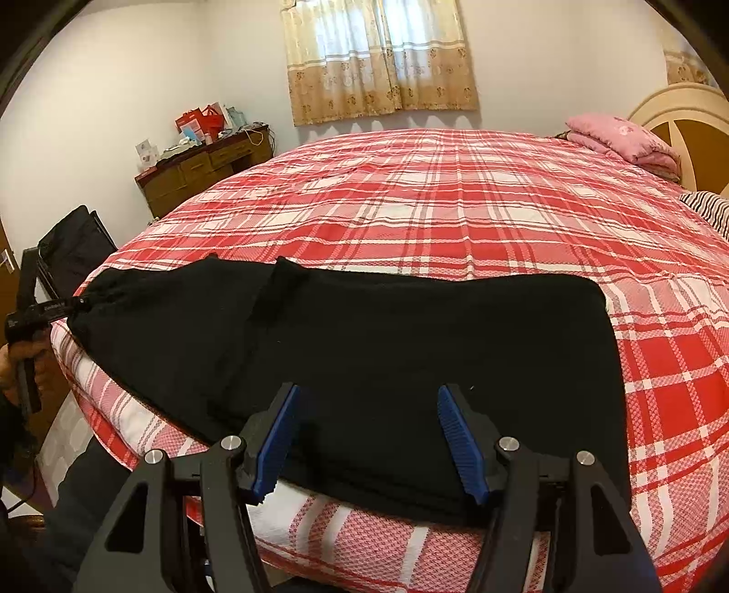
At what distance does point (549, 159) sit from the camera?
540 millimetres

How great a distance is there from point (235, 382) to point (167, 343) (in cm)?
10.3

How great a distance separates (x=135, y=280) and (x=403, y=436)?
38.1 cm

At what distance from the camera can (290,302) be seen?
0.646ft

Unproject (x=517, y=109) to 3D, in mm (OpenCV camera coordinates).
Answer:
(1171, -1588, 1493)

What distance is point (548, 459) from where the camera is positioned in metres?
0.065

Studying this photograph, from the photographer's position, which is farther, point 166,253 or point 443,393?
point 166,253

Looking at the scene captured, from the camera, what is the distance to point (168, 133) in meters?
1.566

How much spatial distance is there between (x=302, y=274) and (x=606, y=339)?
0.212m

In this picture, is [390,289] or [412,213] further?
[412,213]

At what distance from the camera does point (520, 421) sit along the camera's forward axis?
0.107 m

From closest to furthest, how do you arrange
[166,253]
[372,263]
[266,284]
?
[266,284], [372,263], [166,253]

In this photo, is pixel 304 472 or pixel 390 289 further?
pixel 390 289

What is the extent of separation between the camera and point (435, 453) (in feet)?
0.361

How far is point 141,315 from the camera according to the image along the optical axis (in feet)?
0.782

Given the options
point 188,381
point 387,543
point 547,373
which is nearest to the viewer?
point 387,543

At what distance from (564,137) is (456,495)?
200.4 cm

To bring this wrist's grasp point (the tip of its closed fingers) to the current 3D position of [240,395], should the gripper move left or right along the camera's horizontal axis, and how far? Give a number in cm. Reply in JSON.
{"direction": "left", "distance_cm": 7.8}

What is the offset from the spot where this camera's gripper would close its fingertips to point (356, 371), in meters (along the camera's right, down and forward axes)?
(-0.007, -0.006, 0.020)

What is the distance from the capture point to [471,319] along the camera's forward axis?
154mm

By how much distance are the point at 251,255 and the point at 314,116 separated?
232.4 cm

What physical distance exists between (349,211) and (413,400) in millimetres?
284

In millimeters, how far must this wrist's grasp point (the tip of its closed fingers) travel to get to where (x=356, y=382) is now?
16

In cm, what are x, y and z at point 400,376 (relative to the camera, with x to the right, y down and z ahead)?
(1.7, 3.2, 14.1)

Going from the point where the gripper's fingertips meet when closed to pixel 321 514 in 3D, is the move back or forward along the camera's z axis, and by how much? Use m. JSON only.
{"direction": "back", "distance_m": 0.021}

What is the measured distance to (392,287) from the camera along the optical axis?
7.34 inches

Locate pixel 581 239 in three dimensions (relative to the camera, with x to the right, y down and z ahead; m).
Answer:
(0.230, -0.080, 0.227)
